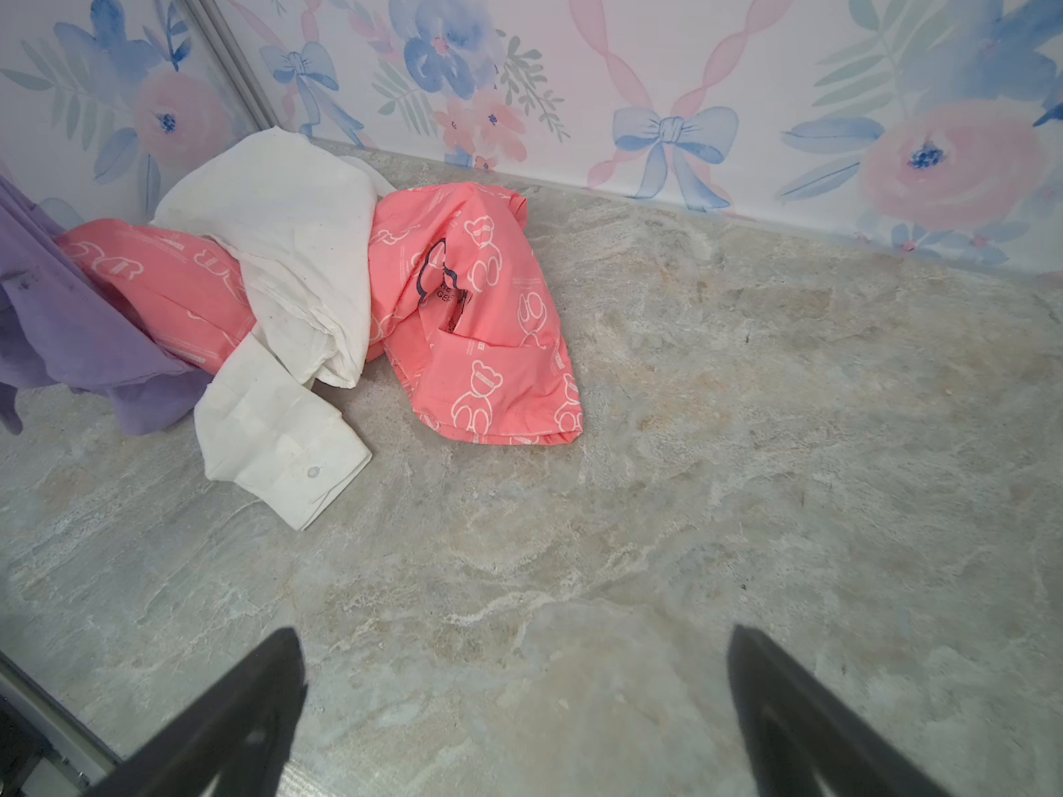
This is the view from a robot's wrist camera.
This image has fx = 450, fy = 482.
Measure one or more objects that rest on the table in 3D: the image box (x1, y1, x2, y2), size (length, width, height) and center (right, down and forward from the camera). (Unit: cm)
pink printed garment: [368, 183, 583, 445]; [25.7, 19.9, 13.8]; [-6.6, -9.6, 45.0] cm

